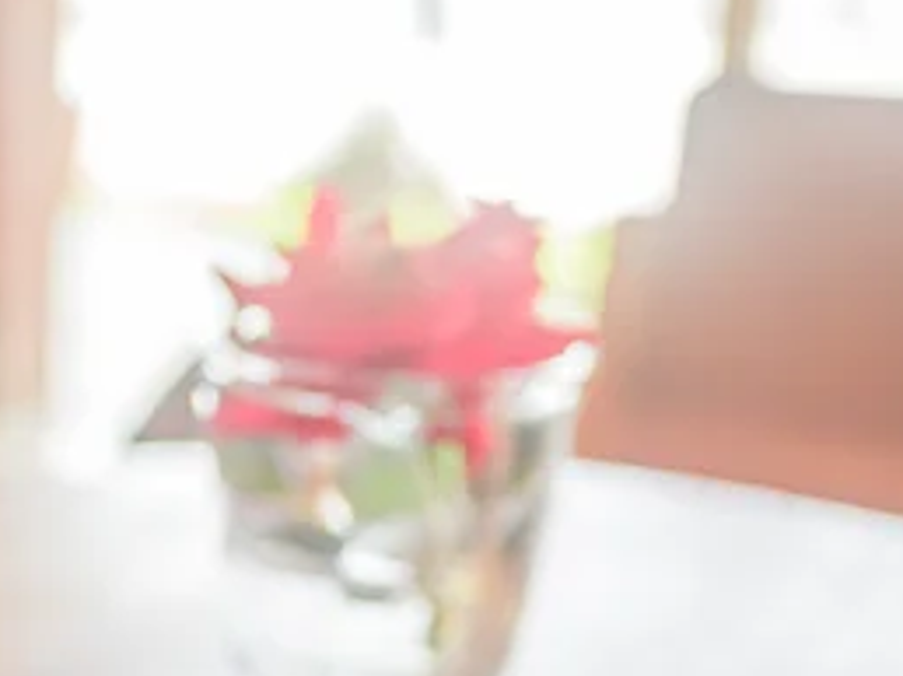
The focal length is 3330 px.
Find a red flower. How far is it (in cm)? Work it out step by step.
Location: (393, 313)
Edge pixels: (239, 345), (540, 285)
Size in pixels = √((540 - 239)² + (345 - 285)²) = 307 px
Real size ≈ 6.3 cm
Depth = focal length × real size / size in pixels = 3330 × 6.3 / 307 = 68.3 cm
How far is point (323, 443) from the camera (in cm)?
69.8
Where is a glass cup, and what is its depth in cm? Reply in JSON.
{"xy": [379, 537], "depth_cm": 70.2}
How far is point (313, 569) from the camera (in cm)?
71.5
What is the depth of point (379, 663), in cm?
72.5
